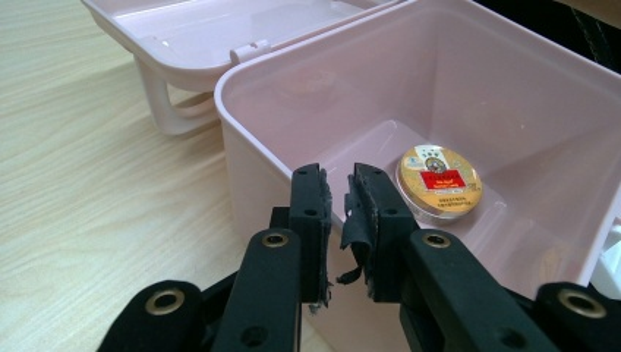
Input: Counting items across the picture from one side, which side, left or right, should you count from for the tin lid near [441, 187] to be counted after the white latch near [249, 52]?
Output: left
Input: If the camera panned left, would the tin lid's distance from the centre of the view grow?
Output: yes
Input: Compared with the tin lid, does the white latch need the focus ring turned more toward infinity?
Output: no
Input: A scan reads the image's pixels row by row starting from the bottom. Which does it reach first, the white latch or the tin lid?
Output: the tin lid
Input: A horizontal line sweeps down the photo from the top edge. Which of the tin lid or the white latch does it touch first?
Output: the white latch
